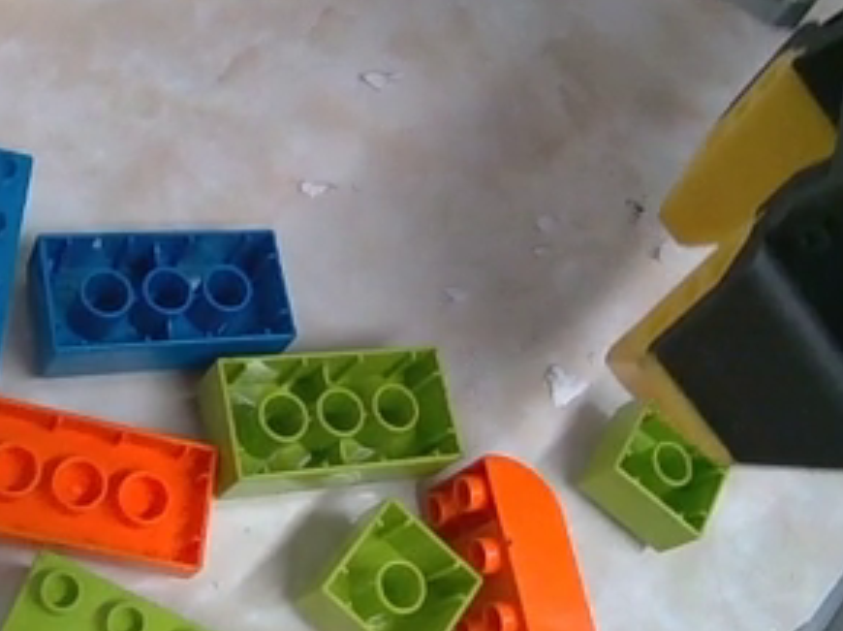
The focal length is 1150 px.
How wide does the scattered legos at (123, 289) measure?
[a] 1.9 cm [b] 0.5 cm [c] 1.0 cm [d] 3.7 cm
[d]
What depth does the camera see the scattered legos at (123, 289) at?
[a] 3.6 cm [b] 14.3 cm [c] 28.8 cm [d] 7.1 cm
[c]
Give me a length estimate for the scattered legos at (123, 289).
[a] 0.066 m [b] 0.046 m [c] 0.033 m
[a]
